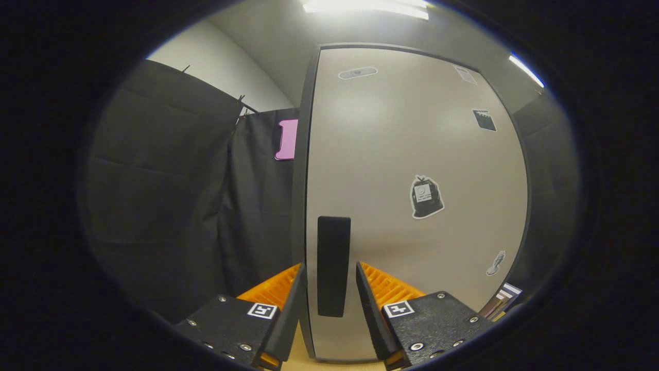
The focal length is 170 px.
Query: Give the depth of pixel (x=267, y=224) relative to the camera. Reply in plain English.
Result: Roughly 85 cm from the viewpoint.
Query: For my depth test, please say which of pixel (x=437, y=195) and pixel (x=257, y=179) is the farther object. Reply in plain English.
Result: Pixel (x=257, y=179), by depth.
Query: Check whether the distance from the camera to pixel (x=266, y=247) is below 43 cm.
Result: no
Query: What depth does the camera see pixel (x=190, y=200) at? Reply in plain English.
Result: It's about 67 cm away.
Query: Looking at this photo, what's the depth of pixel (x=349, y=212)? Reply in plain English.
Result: It's 16 cm away.
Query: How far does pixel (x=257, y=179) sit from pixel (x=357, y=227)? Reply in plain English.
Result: Straight line: 92 cm.
